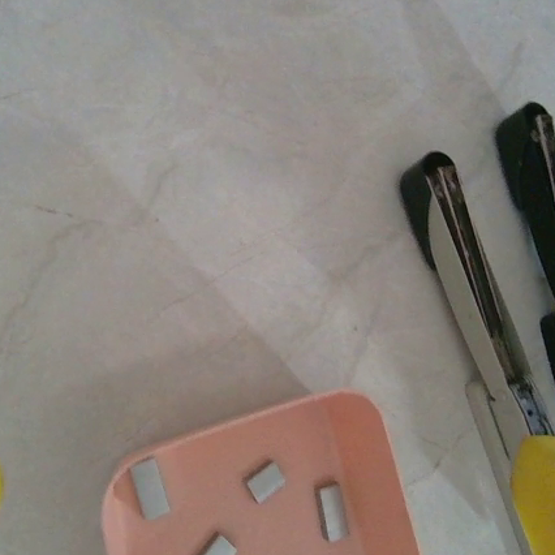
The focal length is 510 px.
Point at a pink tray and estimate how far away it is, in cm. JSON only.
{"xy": [327, 438], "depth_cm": 27.3}
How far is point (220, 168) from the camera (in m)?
0.277
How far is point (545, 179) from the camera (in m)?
0.319
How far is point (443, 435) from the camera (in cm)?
29.9
